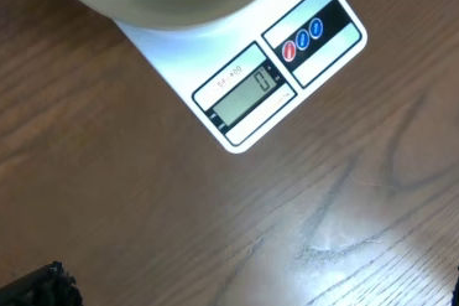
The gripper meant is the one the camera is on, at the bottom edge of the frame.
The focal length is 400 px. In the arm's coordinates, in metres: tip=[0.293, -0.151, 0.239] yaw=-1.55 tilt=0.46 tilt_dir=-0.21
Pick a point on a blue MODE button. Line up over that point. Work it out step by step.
Blue MODE button: pixel (316, 26)
Where the gripper would land: (233, 188)
Error right in the image ≈ 0.064 m
Error up in the image ≈ 0.133 m
Image right, in the arm's axes = (cos(yaw), sin(yaw)) = (cos(-1.55), sin(-1.55)) = (0.021, -1.000)
Image up, in the arm's axes = (-sin(yaw), cos(yaw)) = (1.000, 0.021)
Move = error right · image right + error up · image up = 0.064 · (0.021, -1.000) + 0.133 · (1.000, 0.021) = (0.134, -0.061) m
Target = tip + move = (0.293, -0.151) + (0.134, -0.061) = (0.427, -0.212) m
Length of the move = √(0.134² + (-0.061)²) = 0.147 m
Lined up to begin with (within 0.02 m)? 0.147 ≥ 0.02, so no
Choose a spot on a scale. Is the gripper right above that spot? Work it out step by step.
Scale: pixel (244, 65)
Where the gripper would land: (233, 188)
Error right in the image ≈ 0.006 m
Error up in the image ≈ 0.099 m
Image right, in the arm's axes = (cos(yaw), sin(yaw)) = (cos(-1.55), sin(-1.55)) = (0.021, -1.000)
Image up, in the arm's axes = (-sin(yaw), cos(yaw)) = (1.000, 0.021)
Move = error right · image right + error up · image up = 0.006 · (0.021, -1.000) + 0.099 · (1.000, 0.021) = (0.099, -0.004) m
Target = tip + move = (0.293, -0.151) + (0.099, -0.004) = (0.392, -0.155) m
Length of the move = √(0.099² + (-0.004)²) = 0.099 m
Lined up (within 0.02 m)? 0.099 ≥ 0.02, so no
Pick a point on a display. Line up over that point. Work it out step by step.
Display: pixel (257, 84)
Where the gripper would land: (233, 188)
Error right in the image ≈ 0.018 m
Error up in the image ≈ 0.085 m
Image right, in the arm's axes = (cos(yaw), sin(yaw)) = (cos(-1.55), sin(-1.55)) = (0.021, -1.000)
Image up, in the arm's axes = (-sin(yaw), cos(yaw)) = (1.000, 0.021)
Move = error right · image right + error up · image up = 0.018 · (0.021, -1.000) + 0.085 · (1.000, 0.021) = (0.085, -0.016) m
Target = tip + move = (0.293, -0.151) + (0.085, -0.016) = (0.378, -0.167) m
Length of the move = √(0.085² + (-0.016)²) = 0.086 m
Lined up to begin with (within 0.02 m)? 0.086 ≥ 0.02, so no
